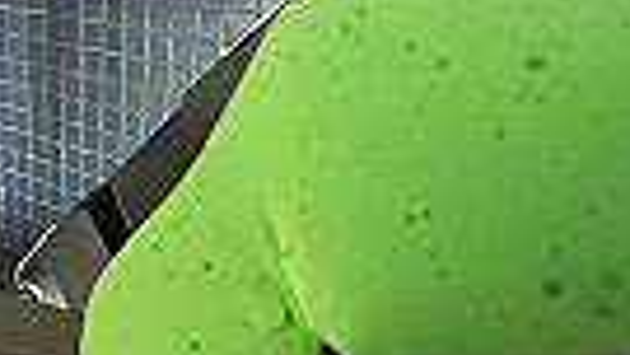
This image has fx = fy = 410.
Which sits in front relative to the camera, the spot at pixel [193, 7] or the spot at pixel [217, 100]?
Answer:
The spot at pixel [217, 100].
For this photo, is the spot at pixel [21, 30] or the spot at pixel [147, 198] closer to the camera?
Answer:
The spot at pixel [147, 198].
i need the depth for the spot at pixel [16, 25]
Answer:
80.1 cm.
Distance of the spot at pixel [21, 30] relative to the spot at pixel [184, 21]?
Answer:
40.5 cm.
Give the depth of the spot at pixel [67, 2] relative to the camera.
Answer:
74.9 cm.
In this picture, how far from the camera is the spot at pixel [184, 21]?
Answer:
68.3 cm.
